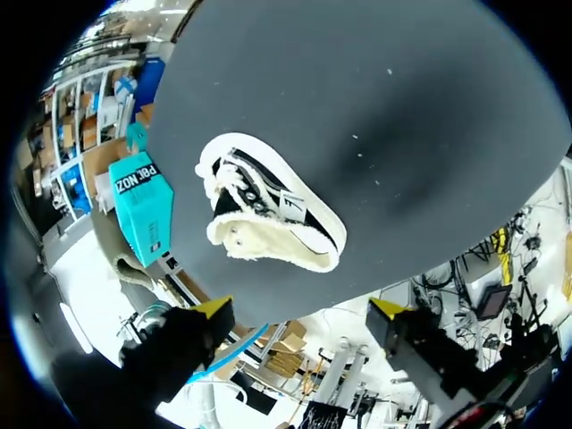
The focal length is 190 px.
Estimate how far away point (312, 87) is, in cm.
18.3
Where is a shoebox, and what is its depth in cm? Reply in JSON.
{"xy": [144, 196], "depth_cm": 36.2}
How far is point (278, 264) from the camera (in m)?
0.367
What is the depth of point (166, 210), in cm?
45.4
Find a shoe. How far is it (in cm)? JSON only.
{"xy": [269, 214], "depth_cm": 19.4}
